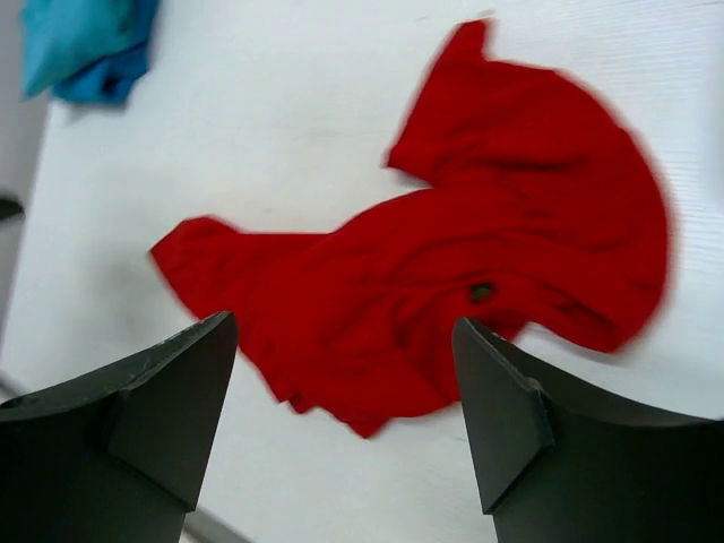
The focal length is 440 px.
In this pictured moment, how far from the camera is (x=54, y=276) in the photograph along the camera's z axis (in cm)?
65.5

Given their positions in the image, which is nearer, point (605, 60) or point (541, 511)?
point (541, 511)

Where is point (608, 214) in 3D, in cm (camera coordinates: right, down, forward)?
(15.8, -4.1, 28.2)

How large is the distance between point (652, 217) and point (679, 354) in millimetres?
83

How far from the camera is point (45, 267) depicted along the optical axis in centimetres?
67.3

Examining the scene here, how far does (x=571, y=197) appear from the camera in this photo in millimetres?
294

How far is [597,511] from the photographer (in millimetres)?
64

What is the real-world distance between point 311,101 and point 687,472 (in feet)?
1.437

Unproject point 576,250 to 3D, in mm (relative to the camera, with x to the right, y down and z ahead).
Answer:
(139, -18, 286)

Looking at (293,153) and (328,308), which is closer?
(328,308)

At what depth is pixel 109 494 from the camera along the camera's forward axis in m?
0.076

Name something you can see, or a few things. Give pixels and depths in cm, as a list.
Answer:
- red shirt [453,284]: 31.1 cm

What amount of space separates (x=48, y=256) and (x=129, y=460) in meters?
0.742

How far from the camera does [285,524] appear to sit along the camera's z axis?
0.387 m

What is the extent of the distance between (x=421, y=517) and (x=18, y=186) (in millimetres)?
800

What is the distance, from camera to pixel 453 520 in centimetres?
31.3

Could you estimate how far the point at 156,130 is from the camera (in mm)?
563

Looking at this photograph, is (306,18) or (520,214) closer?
(520,214)
